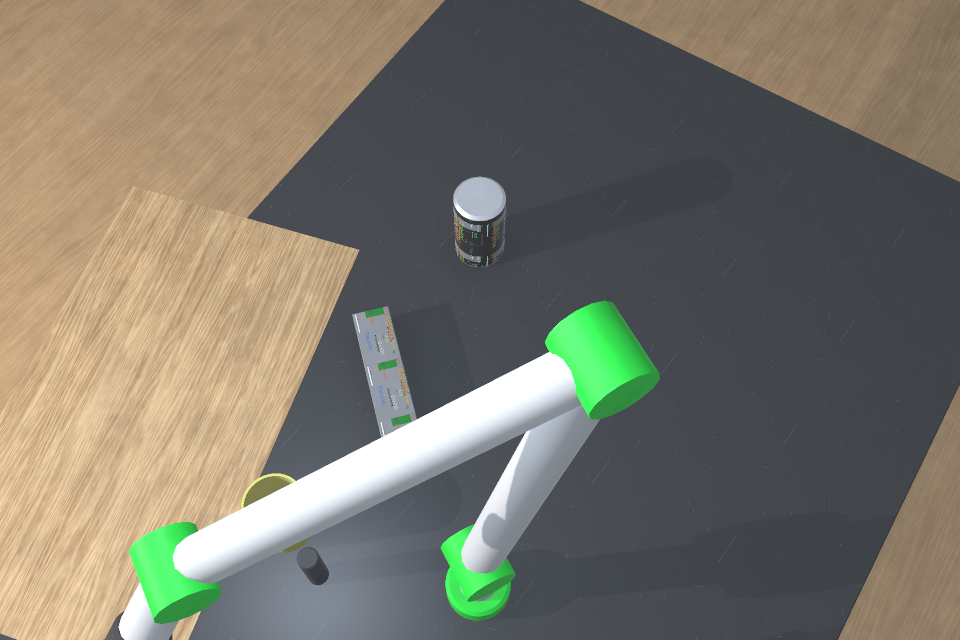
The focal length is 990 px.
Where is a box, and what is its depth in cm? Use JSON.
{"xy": [384, 369], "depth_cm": 121.3}
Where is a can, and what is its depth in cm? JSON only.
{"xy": [479, 221], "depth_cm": 121.6}
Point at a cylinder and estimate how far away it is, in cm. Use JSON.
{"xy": [312, 566], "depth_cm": 105.8}
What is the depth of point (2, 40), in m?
2.32
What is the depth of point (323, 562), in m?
1.10
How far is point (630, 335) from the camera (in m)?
0.66
